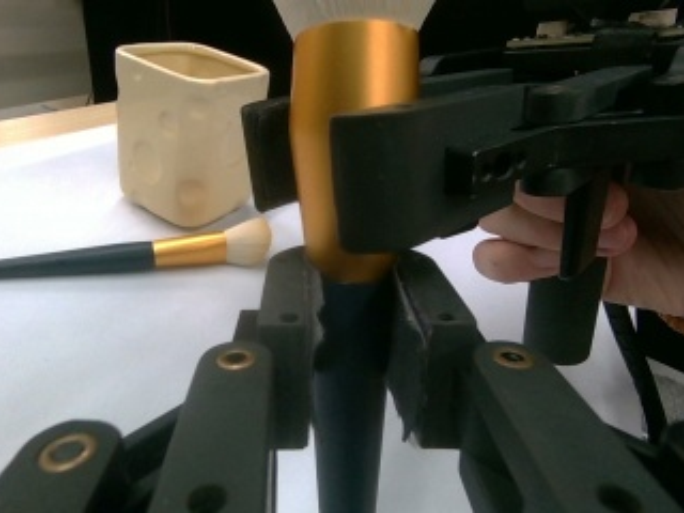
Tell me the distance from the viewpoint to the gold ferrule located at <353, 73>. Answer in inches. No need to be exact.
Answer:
Around 3 inches.
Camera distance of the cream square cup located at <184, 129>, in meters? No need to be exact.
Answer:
Around 0.28 meters.
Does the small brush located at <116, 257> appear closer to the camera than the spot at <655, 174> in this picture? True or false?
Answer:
False.
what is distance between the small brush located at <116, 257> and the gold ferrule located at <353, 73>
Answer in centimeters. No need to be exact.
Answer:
Around 24 centimeters.
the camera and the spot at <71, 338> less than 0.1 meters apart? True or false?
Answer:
False.
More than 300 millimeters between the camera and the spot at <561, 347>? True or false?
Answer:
False.
